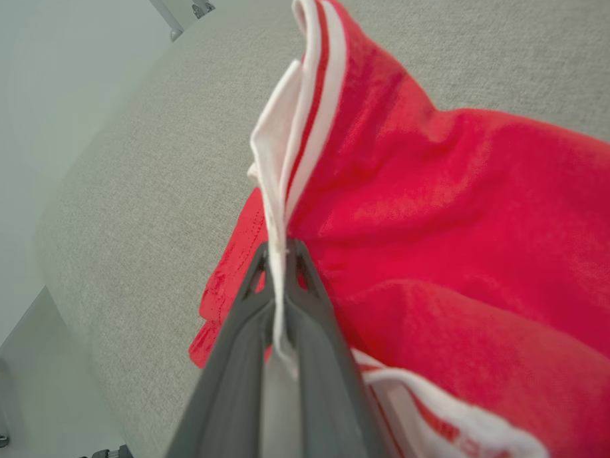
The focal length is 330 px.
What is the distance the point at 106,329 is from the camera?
259 millimetres

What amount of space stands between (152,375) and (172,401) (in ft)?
0.091

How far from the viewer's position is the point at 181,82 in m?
0.390

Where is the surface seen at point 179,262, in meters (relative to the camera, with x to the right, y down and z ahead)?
(-0.094, 0.025, 0.242)

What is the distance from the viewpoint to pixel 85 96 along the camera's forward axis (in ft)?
2.548

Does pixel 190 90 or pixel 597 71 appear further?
pixel 190 90

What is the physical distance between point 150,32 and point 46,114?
0.355 metres

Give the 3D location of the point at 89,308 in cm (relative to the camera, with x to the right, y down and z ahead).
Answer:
(-19.7, 7.3, 28.2)

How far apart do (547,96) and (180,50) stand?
0.469 m

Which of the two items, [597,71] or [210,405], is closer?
[210,405]

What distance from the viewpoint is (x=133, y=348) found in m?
0.235

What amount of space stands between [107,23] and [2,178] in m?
0.458

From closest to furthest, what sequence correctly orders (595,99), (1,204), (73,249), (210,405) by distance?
(210,405) < (595,99) < (73,249) < (1,204)

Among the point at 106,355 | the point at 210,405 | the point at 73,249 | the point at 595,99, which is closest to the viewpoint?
the point at 210,405

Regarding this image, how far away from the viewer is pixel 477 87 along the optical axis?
0.195m

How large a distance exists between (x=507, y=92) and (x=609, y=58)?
1.86 inches

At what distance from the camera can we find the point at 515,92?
7.24 inches

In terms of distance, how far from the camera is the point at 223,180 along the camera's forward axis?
0.259m

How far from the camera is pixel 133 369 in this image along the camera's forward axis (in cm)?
22.8

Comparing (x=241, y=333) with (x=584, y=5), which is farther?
(x=584, y=5)

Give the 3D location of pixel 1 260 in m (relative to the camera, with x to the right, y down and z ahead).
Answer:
(-0.675, 0.072, 0.655)

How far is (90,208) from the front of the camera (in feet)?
1.170

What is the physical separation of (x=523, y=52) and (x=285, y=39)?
0.213 m
